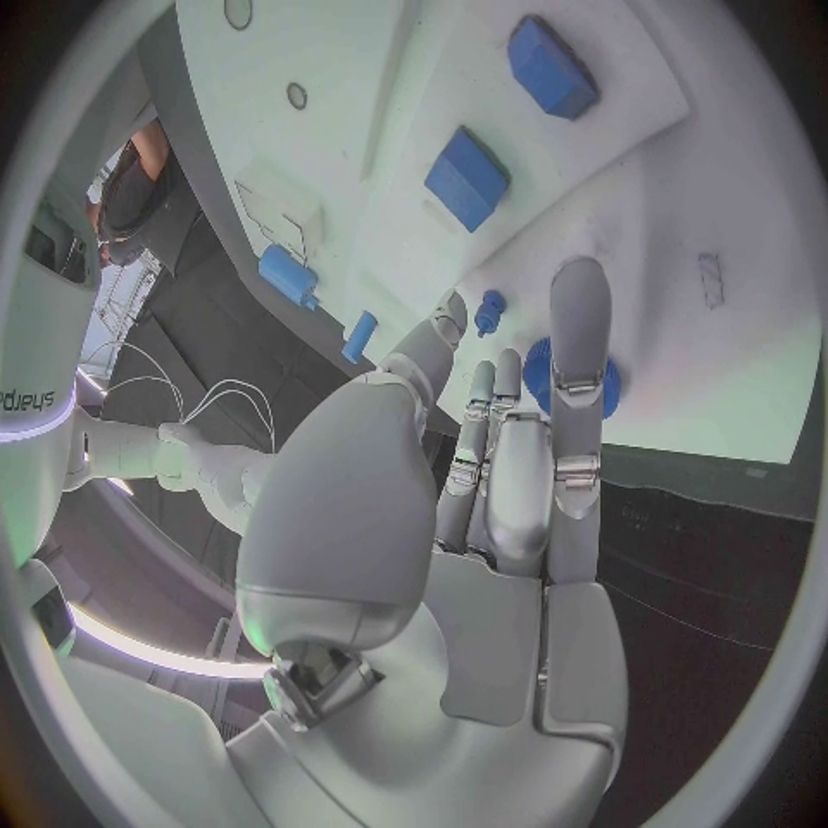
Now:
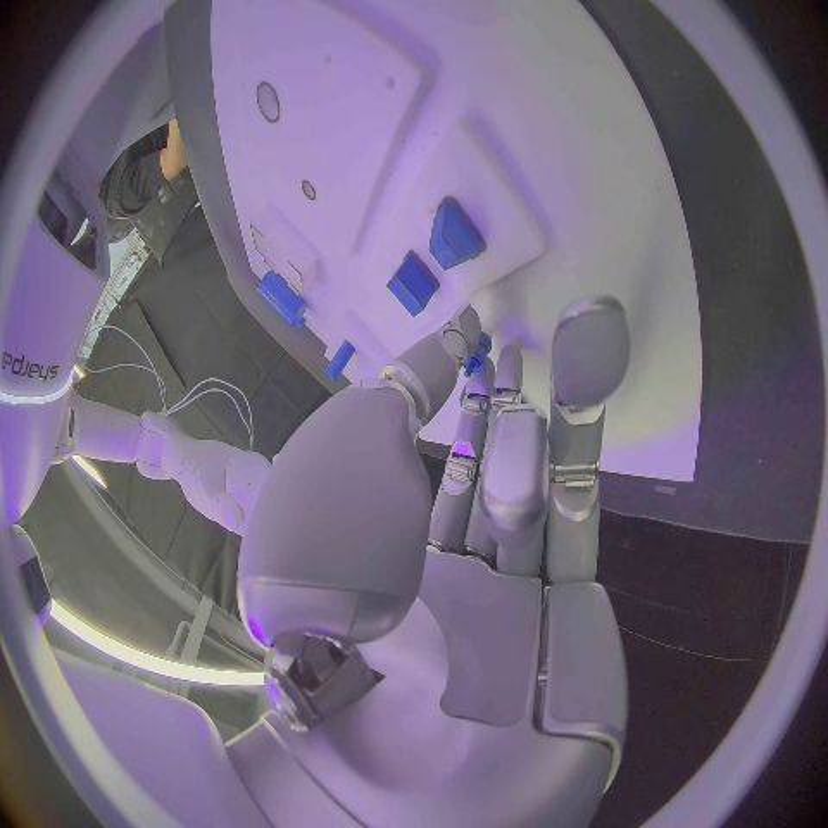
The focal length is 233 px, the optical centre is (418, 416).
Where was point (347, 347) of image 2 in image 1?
[367, 320]
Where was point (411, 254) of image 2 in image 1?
[461, 131]
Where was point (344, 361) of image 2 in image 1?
[364, 338]
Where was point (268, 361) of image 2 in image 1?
[289, 356]
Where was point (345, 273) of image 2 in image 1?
[357, 212]
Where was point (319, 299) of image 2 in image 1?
[329, 265]
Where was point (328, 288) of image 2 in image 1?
[338, 246]
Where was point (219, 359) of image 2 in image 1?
[240, 360]
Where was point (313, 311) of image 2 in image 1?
[324, 285]
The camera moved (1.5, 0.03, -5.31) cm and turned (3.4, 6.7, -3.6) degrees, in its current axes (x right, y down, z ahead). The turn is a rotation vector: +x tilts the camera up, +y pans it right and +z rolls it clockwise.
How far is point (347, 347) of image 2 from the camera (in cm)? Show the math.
Match in image 1: (367, 320)
Lens distortion: too large to triangulate
Depth ≈ 24.8 cm
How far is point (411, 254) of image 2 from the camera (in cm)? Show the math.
Match in image 1: (461, 131)
Lens distortion: too large to triangulate
Depth ≈ 10.9 cm
